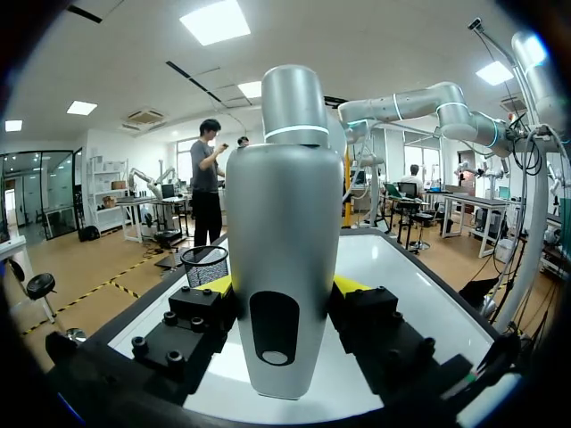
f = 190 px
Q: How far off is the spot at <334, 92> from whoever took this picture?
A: It's 3.067 meters away.
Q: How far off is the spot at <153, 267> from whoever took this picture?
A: It's 1.851 meters away.
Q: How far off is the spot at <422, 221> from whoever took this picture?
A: It's 2.242 meters away.
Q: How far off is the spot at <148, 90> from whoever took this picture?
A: It's 2.042 meters away.
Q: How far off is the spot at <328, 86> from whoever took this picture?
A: It's 2.811 meters away.
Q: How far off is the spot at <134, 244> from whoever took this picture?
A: It's 2.522 meters away.
